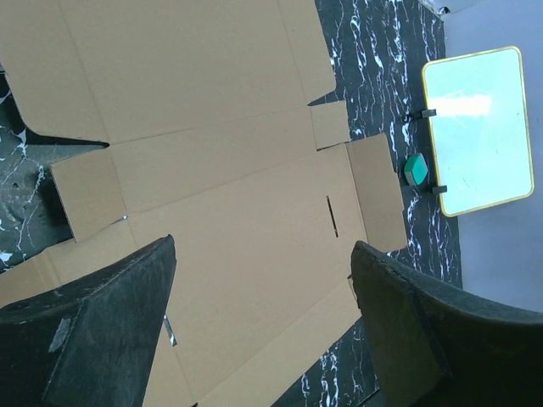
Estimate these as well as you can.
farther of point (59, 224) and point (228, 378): Point (228, 378)
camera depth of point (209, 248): 32.0cm
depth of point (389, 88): 58.1cm
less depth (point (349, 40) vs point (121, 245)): Point (121, 245)
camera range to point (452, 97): 62.4cm
